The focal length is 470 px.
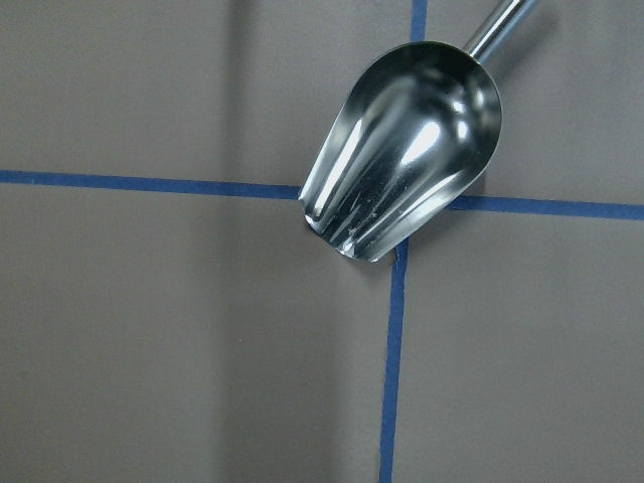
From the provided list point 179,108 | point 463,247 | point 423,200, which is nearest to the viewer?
point 423,200

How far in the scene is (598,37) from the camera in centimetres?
31.4

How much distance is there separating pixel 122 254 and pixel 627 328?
1.199 ft

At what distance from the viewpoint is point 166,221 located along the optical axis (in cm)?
35.2

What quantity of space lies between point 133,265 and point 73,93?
14.2cm

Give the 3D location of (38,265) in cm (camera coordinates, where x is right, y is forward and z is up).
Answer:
(-22.4, 36.5, -2.0)

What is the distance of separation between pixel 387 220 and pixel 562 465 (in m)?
0.208

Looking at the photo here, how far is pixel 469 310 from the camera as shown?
0.326 metres

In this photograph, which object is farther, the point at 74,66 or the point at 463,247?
the point at 74,66

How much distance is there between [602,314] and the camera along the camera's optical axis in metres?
0.316

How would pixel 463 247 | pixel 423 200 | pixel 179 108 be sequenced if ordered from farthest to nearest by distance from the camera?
pixel 179 108, pixel 463 247, pixel 423 200

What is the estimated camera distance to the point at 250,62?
344mm

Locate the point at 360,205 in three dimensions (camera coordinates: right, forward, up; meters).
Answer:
(0.026, 0.317, 0.023)

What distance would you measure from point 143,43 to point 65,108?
0.079m

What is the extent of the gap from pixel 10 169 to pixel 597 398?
46.8 centimetres

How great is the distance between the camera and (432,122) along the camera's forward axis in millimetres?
303

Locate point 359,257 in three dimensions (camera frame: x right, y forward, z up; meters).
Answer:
(0.025, 0.320, -0.012)

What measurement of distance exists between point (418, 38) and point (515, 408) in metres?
0.268

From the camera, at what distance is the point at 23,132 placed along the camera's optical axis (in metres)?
0.366

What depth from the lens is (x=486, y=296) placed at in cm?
32.5

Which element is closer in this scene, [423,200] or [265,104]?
[423,200]

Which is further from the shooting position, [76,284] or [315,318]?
[76,284]

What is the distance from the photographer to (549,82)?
318mm
